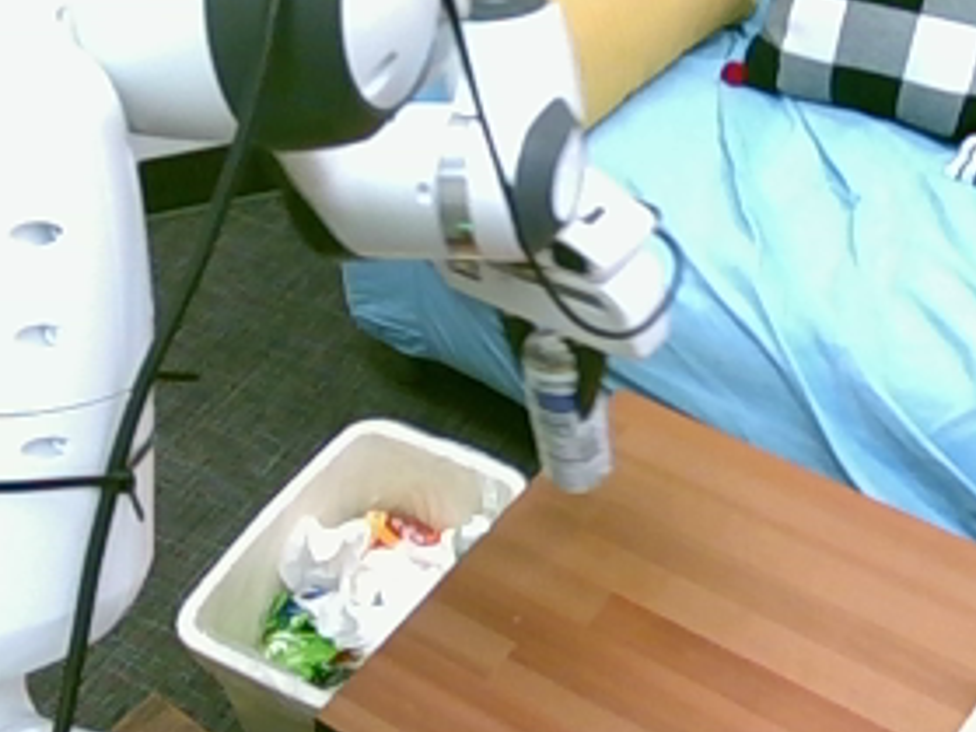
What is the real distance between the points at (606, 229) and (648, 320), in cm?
7.3
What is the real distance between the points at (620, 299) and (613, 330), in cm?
4.1
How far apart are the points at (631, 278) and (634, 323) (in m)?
0.032
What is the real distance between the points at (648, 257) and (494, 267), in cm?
12.9
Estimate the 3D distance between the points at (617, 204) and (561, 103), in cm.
11.7
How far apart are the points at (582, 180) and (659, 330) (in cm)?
15.7
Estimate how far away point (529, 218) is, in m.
0.828
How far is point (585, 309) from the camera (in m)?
0.995
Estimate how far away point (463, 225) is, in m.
0.837
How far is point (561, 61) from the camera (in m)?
0.876
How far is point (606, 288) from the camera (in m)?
0.952
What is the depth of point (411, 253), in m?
0.865
